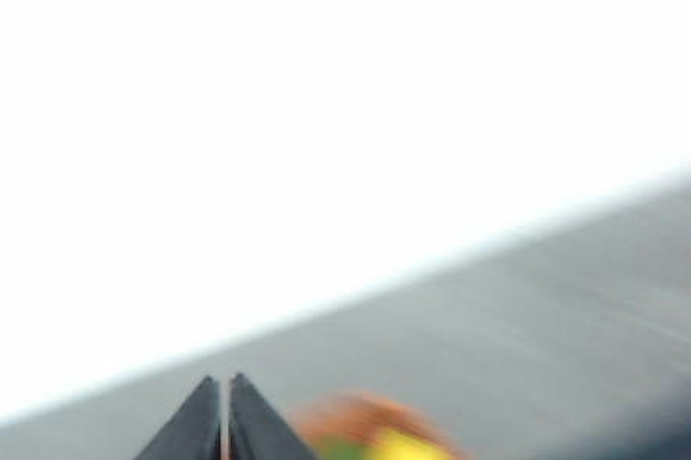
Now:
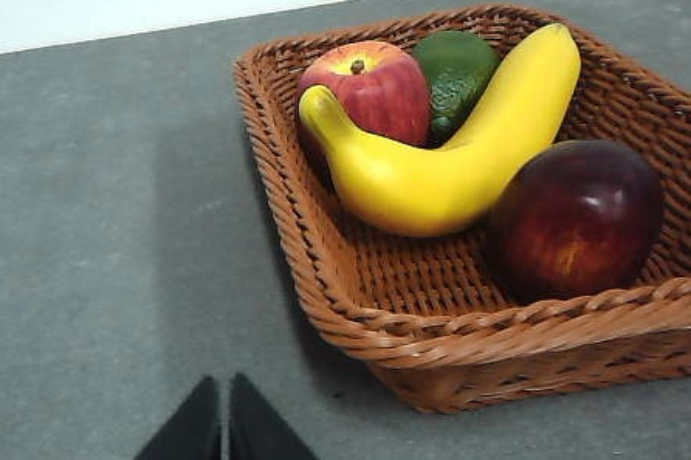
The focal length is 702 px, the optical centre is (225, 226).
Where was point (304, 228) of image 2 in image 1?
out of view
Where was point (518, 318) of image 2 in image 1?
out of view
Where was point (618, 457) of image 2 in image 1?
out of view
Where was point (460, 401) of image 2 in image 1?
out of view
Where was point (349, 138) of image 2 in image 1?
out of view
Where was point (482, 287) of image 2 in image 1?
out of view
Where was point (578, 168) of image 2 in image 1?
out of view
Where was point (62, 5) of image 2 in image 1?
out of view
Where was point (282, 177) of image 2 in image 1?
out of view
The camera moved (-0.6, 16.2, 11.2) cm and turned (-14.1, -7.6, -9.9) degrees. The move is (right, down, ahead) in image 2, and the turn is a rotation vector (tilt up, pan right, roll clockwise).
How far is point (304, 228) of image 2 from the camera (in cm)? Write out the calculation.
Same point in image 1: out of view, so can't triangulate
Estimated depth ~ 26.4 cm
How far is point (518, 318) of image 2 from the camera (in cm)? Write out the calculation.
Same point in image 1: out of view, so can't triangulate
Estimated depth ~ 21.0 cm
